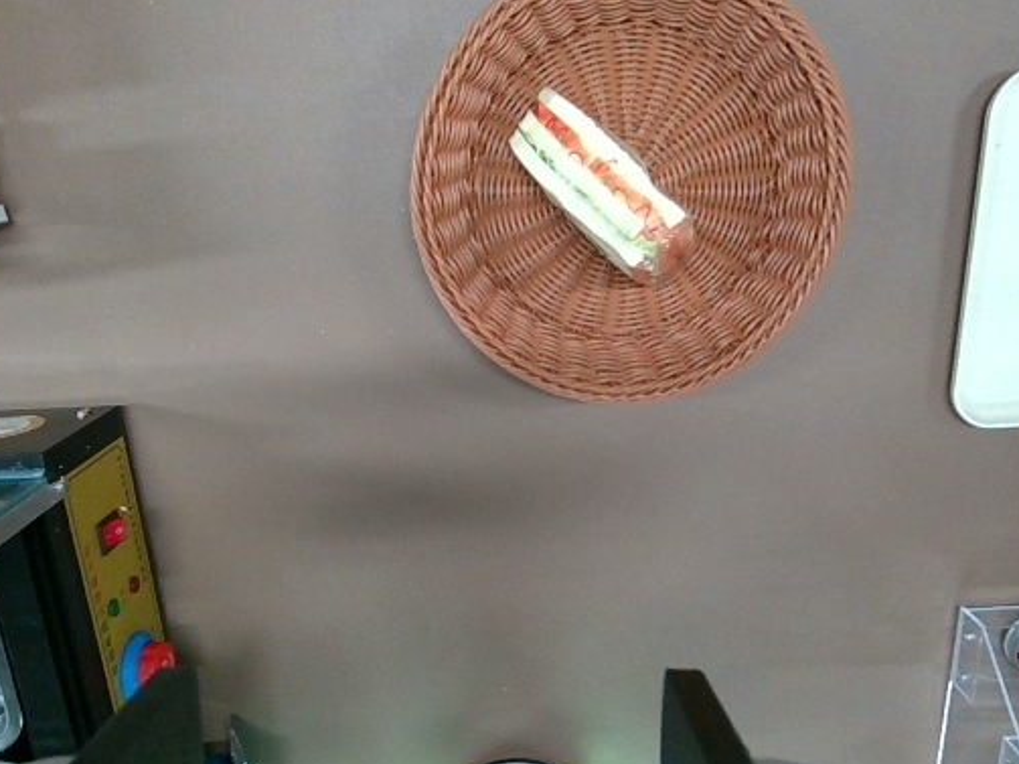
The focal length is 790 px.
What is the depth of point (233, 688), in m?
0.716
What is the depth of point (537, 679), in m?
0.709
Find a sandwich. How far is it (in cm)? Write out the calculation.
Position in the image: (600, 187)
Edges: (567, 213), (627, 153)
Apparent span = sqrt((627 - 567)^2 + (213 - 153)^2) = 85 px
Real span ≈ 5.1 cm
Distance from the camera = focal length * real span / apparent span = 790 * 5.1 / 85 = 47.4 cm
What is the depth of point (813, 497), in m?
0.651
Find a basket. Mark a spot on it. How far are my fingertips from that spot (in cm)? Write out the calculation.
Where the fingertips would meet: pixel (437, 681), depth ≈ 16.3 cm
Basket: pixel (732, 298), depth ≈ 57.8 cm
Ahead = object depth - fingertip depth = 57.8 - 16.3 = 41.5 cm
Right of the fingertips ≈ 18.6 cm
Down from the fingertips ≈ -14.9 cm
Straight-line distance = sqrt(ahead^2 + right^2 + down^2) = sqrt(41.5^2 + 18.6^2 + (-14.9)^2) = 47.9 cm
